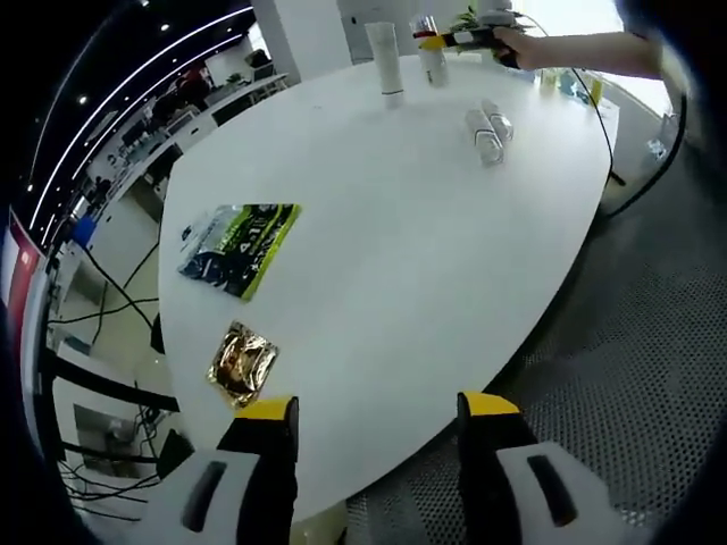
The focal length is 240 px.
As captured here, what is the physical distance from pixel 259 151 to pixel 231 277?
0.979 feet

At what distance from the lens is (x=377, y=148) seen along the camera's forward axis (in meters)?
0.282

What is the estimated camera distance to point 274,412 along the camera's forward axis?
0.088 metres

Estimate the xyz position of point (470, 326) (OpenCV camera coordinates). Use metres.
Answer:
(0.066, 0.027, 0.154)

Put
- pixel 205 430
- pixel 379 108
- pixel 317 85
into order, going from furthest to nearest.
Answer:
pixel 317 85 → pixel 379 108 → pixel 205 430

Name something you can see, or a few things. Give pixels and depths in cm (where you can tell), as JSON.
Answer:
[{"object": "upright white tube", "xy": [386, 63]}, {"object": "gold foil sachet", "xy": [242, 365], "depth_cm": 16.7}, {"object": "table", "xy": [398, 261], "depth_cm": 18.9}]

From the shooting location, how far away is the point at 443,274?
0.177 metres

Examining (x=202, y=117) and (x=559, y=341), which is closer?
(x=559, y=341)

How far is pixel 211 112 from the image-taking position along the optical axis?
1.321m

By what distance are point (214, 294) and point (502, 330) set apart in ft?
0.866

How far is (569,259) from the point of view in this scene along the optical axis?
161 millimetres

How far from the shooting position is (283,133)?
38.5 centimetres

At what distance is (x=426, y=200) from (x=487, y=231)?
66 mm

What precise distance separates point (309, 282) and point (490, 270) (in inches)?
5.75

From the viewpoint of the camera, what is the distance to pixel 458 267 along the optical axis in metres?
0.177

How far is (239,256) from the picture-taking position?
0.225 metres

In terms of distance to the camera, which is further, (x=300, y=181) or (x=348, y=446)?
(x=300, y=181)

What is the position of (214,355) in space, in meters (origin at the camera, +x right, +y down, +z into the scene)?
(-0.146, 0.062, 0.176)
